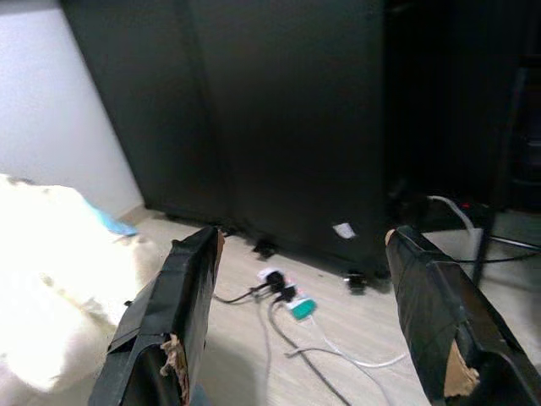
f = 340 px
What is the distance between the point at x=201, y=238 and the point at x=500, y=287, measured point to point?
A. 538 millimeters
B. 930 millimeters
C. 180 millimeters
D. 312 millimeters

B

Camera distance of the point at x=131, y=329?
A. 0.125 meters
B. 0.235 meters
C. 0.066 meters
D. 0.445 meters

C

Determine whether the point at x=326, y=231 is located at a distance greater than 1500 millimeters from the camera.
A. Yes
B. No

B

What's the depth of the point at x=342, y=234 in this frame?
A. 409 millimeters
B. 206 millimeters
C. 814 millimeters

C

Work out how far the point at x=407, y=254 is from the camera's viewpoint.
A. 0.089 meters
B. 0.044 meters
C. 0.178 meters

A

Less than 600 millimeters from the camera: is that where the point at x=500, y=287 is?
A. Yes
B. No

B

